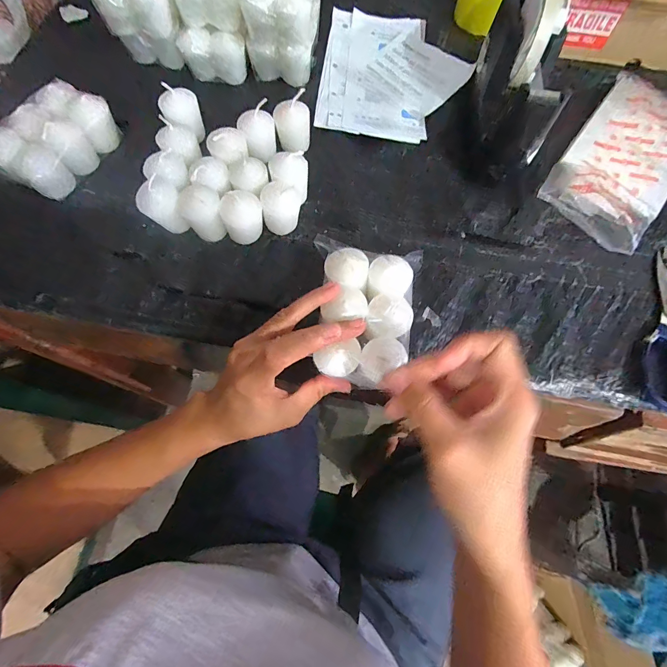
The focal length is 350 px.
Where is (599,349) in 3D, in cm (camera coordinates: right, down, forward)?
(24.9, 1.5, 32.9)

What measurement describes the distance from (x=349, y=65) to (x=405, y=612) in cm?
67.6

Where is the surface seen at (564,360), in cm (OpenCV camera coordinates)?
(21.3, 2.5, 32.4)

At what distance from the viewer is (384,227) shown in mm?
366

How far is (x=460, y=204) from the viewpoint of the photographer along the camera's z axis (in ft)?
1.219

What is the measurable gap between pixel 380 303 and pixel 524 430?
0.140 m

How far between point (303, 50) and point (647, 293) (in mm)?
451

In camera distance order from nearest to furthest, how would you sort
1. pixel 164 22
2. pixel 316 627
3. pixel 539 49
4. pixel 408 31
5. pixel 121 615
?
pixel 121 615 → pixel 316 627 → pixel 539 49 → pixel 164 22 → pixel 408 31

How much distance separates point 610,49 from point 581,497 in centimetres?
107.9

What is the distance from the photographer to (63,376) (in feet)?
4.226

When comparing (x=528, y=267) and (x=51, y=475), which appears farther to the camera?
(x=528, y=267)

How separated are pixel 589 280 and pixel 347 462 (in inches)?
33.10

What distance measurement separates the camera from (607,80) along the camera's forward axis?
0.447m

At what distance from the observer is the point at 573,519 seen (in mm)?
1016

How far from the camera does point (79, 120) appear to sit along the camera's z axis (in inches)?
13.70

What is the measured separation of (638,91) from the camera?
43.3cm

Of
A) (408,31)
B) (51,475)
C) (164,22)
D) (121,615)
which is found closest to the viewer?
(121,615)

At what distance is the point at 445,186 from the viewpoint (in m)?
0.378

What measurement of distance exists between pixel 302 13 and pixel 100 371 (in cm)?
63.6

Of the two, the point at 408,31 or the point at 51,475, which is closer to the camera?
the point at 51,475

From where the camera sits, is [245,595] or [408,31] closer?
[245,595]

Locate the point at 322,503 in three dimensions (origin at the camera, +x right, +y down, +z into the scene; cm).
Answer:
(-1.7, 25.8, 53.4)

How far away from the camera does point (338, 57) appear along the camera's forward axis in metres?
0.443
